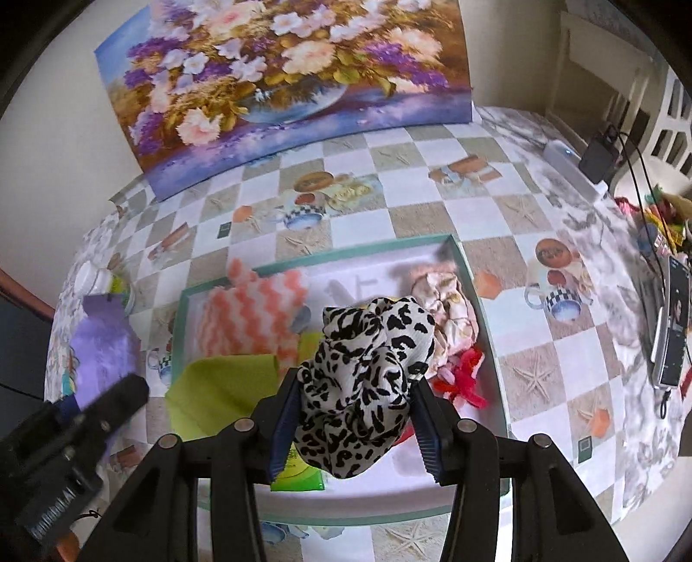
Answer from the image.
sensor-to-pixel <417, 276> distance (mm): 215
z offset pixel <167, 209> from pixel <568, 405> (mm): 204
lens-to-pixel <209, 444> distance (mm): 70
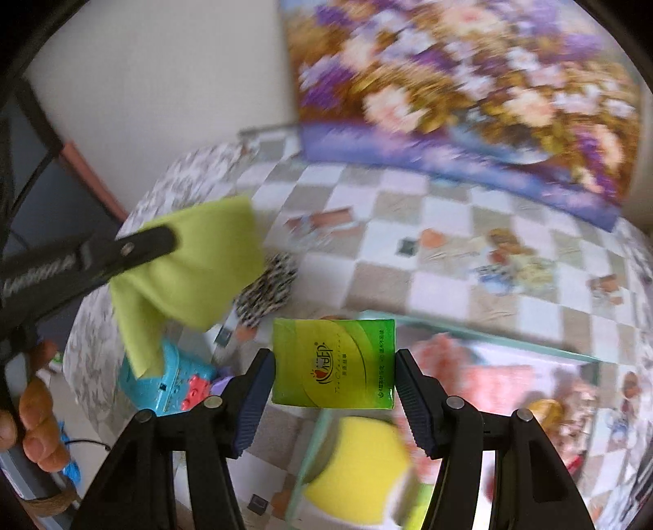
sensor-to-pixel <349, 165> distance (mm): 370
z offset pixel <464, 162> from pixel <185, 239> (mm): 177
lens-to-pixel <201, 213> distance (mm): 115
